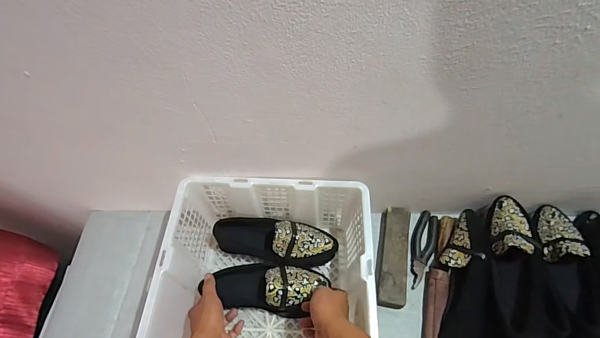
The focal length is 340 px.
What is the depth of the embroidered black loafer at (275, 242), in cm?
68.5
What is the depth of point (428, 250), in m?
0.70
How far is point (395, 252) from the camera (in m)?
0.68
